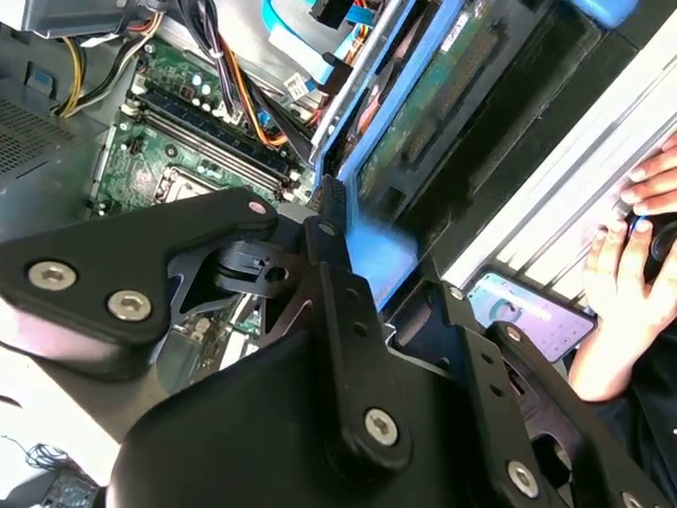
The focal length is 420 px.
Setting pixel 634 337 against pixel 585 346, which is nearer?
pixel 634 337

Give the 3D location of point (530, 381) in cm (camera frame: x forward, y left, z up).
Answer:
(10.3, -4.8, -3.2)

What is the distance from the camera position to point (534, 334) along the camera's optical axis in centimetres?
48.2

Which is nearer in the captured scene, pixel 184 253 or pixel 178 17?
pixel 184 253

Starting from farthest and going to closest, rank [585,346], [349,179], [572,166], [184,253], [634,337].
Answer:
[585,346] > [634,337] > [572,166] > [349,179] > [184,253]

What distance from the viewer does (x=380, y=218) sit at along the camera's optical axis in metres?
0.14

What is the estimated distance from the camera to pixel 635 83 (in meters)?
0.35

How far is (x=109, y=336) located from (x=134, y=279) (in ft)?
0.04

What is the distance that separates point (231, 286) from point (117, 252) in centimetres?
3.6

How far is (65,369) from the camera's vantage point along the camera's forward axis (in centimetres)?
6.3

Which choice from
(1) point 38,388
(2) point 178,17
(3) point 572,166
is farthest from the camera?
(3) point 572,166

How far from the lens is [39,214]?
0.33 meters

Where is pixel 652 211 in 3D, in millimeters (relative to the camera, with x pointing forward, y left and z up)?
(373, -284, 36)

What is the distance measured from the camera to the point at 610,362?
488 mm

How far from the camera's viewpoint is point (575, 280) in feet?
1.49

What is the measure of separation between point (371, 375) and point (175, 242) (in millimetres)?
46

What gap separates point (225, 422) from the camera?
2.36 inches

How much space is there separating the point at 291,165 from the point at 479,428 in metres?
0.33

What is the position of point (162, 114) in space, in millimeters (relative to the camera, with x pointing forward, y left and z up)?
(342, 144, 113)

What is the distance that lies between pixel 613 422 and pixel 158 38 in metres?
0.68

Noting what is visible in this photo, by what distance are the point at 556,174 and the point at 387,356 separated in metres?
0.38

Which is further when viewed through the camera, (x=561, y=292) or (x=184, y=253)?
(x=561, y=292)

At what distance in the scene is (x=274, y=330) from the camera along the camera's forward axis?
0.344 ft
